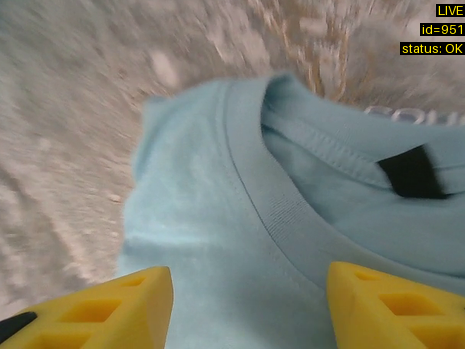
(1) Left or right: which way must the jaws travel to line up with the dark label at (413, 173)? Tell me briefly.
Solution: I'd say right.
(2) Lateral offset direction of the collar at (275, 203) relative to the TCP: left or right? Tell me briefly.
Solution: That's right.
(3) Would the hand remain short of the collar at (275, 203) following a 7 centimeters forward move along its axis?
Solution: no
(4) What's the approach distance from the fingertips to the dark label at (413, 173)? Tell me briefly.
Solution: About 3 centimeters, forward only.
